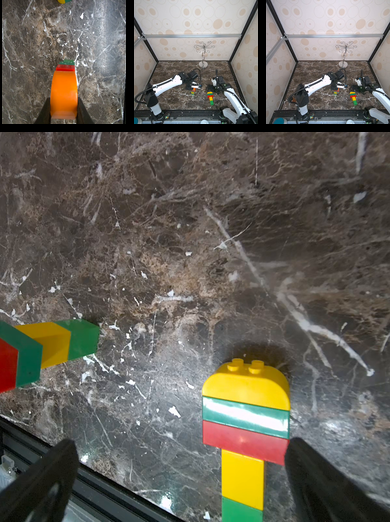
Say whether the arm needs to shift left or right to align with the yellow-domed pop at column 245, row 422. Relative to the gripper, the yellow-domed pop at column 245, row 422 is on the right.
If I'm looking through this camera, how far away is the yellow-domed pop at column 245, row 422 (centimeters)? The estimated depth of the yellow-domed pop at column 245, row 422 from the camera is 16.2 centimeters.
